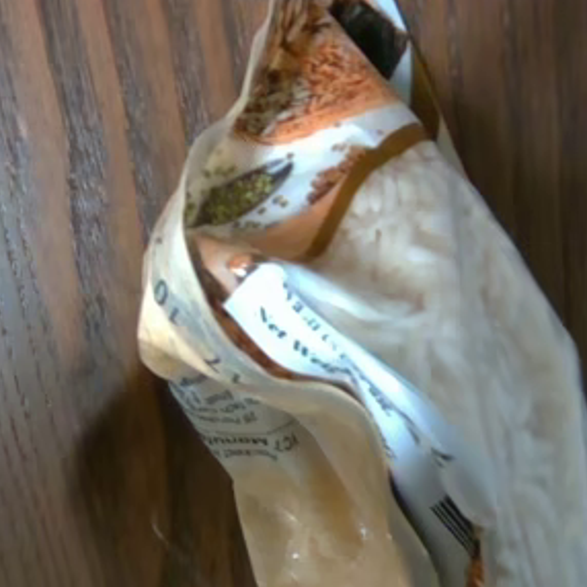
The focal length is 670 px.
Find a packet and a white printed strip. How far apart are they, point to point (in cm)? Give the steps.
Packet: pixel (354, 339), depth ≈ 6.9 cm
White printed strip: pixel (286, 327), depth ≈ 7.0 cm
Difference across the image ≈ 0.7 cm
Depth difference = 7.0 - 6.9 = 0.1 cm
Straight-line distance = √(difference across the image² + depth difference²) = √(0.7² + 0.1²) = 0.7 cm
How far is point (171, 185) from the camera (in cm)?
12.0
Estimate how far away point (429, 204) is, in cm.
7.4
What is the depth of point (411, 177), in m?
0.075
